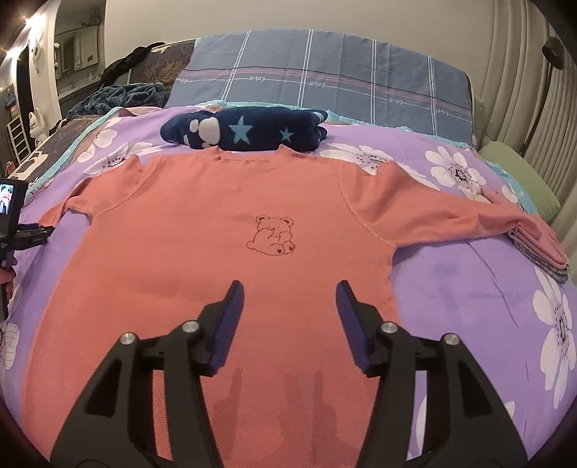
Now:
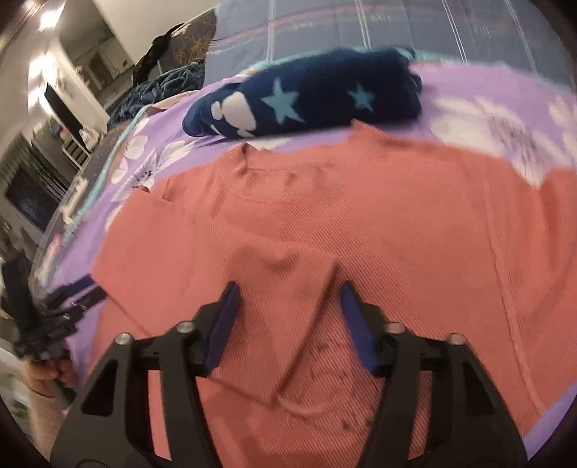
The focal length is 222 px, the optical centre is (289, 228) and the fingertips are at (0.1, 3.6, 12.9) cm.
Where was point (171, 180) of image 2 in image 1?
[163, 157]
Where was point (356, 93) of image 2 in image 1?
[284, 132]
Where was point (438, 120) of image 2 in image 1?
[325, 150]
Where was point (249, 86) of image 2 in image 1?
[223, 116]
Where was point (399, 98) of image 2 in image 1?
[306, 137]
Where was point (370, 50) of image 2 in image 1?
[299, 109]
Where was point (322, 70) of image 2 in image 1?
[268, 116]
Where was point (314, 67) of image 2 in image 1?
[265, 113]
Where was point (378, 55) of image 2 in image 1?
[301, 113]
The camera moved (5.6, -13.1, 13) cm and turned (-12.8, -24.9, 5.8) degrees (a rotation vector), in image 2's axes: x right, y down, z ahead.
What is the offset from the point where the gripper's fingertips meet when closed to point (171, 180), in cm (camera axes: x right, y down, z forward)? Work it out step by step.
In image 1: (163, 157)
Lens distortion: too large to triangulate
Depth by eye ≈ 23.3 cm
Right of the camera ≈ -14.0 cm
Down from the camera ≈ -5.6 cm
From the fingertips = (right, down, depth) - fingertips = (-14.0, -5.6, 23.3) - (0.1, 3.6, 12.9) = (-14.1, -9.2, 10.4) cm
Between the fingers? no
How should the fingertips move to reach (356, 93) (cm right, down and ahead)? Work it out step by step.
In image 1: (284, 132)
Lens distortion: too large to triangulate
Depth by eye ≈ 17.3 cm
Right of the camera ≈ 6.3 cm
Down from the camera ≈ -12.7 cm
From the fingertips = (right, down, depth) - fingertips = (6.3, -12.7, 17.3) - (0.1, 3.6, 12.9) = (6.2, -16.3, 4.4) cm
Between the fingers? no
